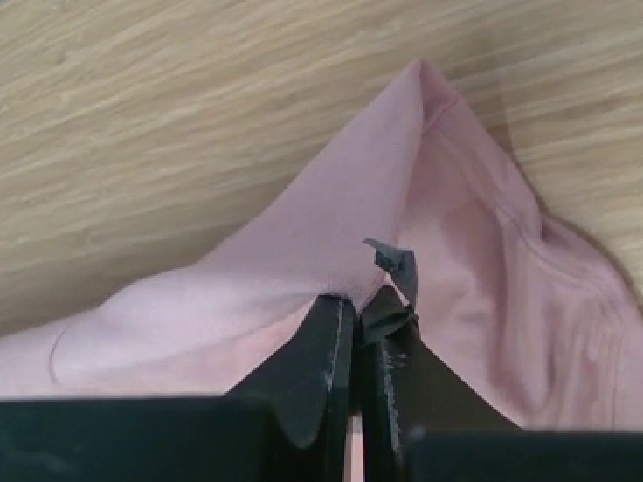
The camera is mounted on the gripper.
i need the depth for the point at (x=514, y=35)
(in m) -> Around 0.269 m.
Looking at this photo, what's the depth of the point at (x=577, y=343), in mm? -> Around 270 mm.
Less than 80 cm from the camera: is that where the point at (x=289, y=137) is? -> Yes.
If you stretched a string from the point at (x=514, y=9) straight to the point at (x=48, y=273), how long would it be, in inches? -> Around 13.8 in.
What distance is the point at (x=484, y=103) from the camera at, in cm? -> Around 28.0 cm.
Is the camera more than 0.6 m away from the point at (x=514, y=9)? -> No.
